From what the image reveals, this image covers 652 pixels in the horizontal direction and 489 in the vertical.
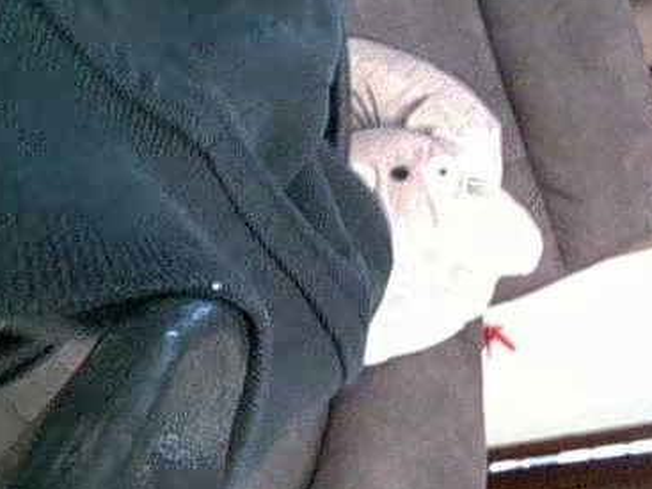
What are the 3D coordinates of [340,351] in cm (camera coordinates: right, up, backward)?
(0.3, -2.3, -15.1)

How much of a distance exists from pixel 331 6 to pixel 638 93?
96.3 centimetres

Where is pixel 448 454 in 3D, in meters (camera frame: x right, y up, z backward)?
(0.162, -0.275, -0.919)

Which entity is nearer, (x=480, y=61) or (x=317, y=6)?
(x=317, y=6)

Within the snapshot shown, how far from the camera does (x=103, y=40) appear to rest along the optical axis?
0.104 metres

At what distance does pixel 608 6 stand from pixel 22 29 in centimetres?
99.0

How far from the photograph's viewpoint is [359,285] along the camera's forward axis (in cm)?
15.3

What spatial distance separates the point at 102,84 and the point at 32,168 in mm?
19

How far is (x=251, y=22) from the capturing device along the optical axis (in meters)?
0.138

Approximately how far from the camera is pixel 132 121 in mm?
106

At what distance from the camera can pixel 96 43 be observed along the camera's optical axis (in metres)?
0.102

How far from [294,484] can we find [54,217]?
2.528ft

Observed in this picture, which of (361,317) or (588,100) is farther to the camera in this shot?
(588,100)

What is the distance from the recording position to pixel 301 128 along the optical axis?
0.150m

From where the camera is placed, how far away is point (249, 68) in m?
0.135

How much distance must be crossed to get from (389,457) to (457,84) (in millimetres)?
458

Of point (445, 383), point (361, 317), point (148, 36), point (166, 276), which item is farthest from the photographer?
point (445, 383)

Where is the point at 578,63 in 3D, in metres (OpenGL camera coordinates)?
(0.353, 0.252, -0.999)

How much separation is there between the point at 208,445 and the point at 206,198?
0.048 metres

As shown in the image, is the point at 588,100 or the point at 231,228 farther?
the point at 588,100

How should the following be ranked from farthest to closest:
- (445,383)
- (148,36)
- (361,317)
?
(445,383) > (361,317) > (148,36)

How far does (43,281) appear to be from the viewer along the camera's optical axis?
0.082 metres

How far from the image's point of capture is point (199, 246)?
9.5 centimetres
